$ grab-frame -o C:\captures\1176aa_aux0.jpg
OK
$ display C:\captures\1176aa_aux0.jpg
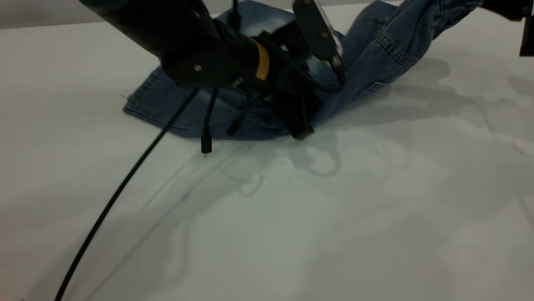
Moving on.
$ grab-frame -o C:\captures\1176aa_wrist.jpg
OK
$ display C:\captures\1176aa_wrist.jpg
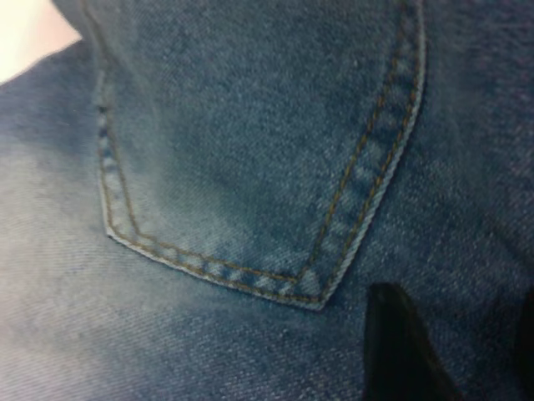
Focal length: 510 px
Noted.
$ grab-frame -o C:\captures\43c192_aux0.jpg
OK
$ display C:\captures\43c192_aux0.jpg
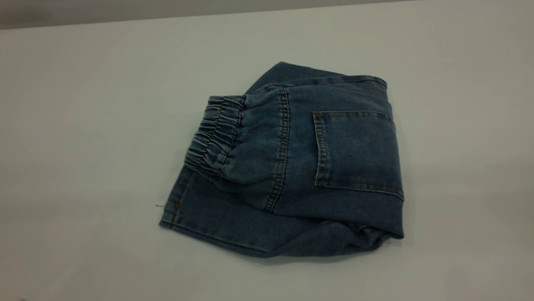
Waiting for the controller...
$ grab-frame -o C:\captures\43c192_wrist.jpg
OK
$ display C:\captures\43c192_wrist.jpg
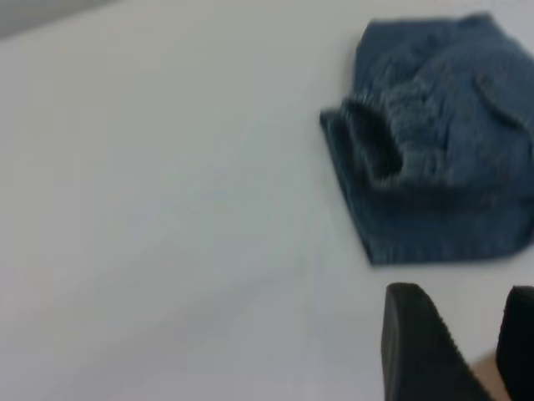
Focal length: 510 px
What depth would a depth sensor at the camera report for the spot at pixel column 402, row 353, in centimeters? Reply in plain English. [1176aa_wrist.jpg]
Maybe 9.2 centimetres.
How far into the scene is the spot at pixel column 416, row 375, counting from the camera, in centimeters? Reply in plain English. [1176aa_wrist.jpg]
8.5 centimetres from the camera.
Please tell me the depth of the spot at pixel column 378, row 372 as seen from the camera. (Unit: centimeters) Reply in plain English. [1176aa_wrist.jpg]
8.6 centimetres, roughly.
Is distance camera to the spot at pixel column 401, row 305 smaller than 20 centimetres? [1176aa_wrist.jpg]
yes
